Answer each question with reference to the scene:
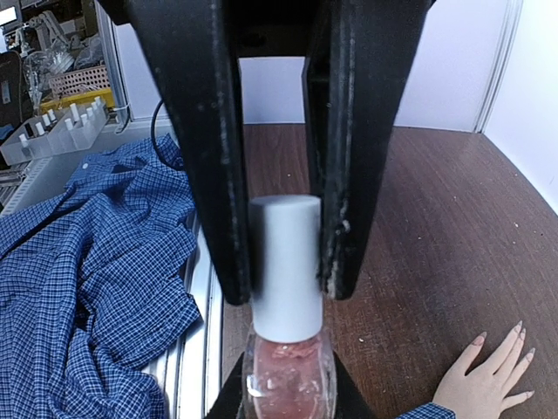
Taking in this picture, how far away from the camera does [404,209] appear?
465 mm

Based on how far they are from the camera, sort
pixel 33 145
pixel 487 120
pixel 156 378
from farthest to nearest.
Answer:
1. pixel 487 120
2. pixel 33 145
3. pixel 156 378

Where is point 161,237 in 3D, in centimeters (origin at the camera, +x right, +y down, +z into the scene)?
(-15.0, 3.7, 34.3)

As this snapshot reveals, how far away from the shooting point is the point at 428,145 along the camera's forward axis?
0.634m

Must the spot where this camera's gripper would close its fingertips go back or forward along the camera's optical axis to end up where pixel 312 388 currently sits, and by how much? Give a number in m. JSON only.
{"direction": "back", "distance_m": 0.037}

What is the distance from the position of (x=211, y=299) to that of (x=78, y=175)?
1.321 ft

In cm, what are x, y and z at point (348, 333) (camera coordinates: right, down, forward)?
(7.4, 14.3, 31.0)

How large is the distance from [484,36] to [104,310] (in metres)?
1.003

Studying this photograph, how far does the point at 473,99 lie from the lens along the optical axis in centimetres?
71.3

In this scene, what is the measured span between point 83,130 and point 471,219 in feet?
2.701

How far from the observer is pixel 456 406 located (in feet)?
0.696

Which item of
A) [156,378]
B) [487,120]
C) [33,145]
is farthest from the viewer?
[487,120]

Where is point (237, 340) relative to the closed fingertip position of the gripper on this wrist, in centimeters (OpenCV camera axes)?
(-5.2, 9.1, 21.0)

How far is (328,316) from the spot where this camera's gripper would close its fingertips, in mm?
251

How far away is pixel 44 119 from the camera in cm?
59.8

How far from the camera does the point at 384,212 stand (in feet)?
1.505

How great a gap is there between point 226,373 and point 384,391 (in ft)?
0.550

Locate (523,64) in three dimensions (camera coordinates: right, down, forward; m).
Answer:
(0.642, -0.382, 0.542)

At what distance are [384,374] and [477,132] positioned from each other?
2.703ft

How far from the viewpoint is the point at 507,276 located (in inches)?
14.24

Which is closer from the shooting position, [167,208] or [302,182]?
[167,208]

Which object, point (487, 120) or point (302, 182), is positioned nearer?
point (302, 182)

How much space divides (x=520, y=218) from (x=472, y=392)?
1.312 feet

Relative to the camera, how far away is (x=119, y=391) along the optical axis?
19.2 cm

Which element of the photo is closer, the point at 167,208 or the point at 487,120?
the point at 167,208

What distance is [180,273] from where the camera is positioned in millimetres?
363

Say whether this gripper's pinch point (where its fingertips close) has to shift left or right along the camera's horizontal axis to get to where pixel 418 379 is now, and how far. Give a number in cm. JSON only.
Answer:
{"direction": "right", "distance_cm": 14.8}
